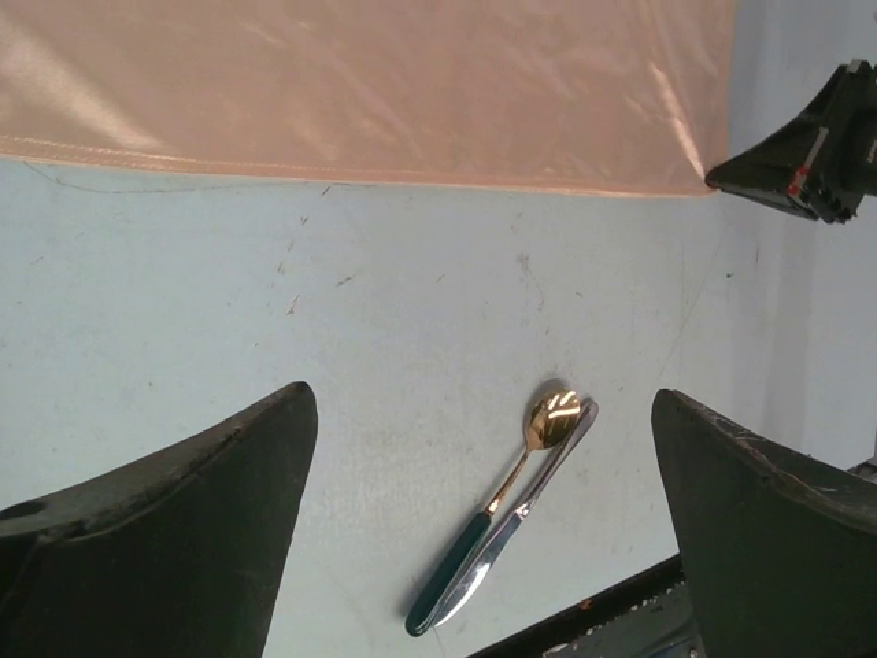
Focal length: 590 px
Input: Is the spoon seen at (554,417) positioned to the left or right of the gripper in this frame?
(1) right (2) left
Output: 1
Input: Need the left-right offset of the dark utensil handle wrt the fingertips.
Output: Left: 0.4cm.
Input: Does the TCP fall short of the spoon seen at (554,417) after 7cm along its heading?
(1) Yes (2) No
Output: 1
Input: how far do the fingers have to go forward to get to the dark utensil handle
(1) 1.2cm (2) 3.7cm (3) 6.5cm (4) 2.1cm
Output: 3
